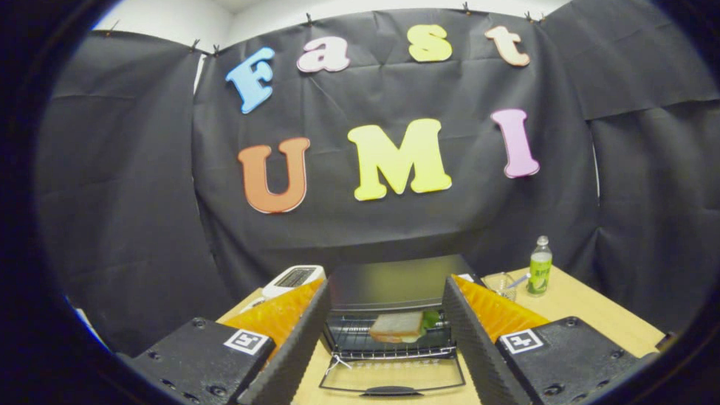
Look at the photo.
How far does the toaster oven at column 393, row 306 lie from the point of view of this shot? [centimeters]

34 cm

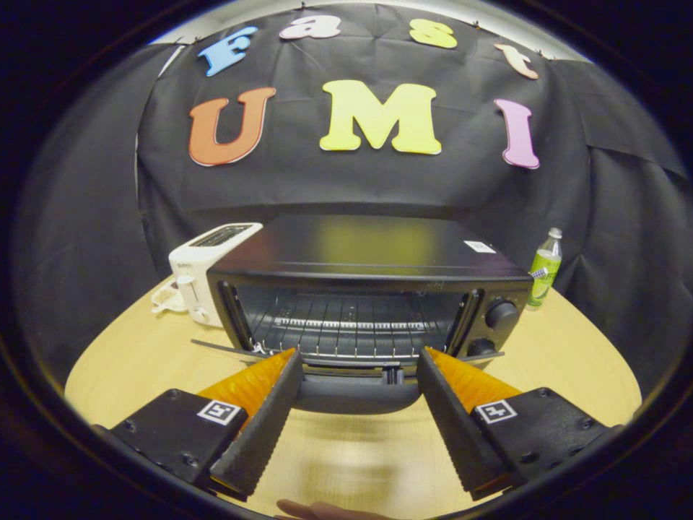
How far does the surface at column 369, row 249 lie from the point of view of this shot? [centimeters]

23 cm

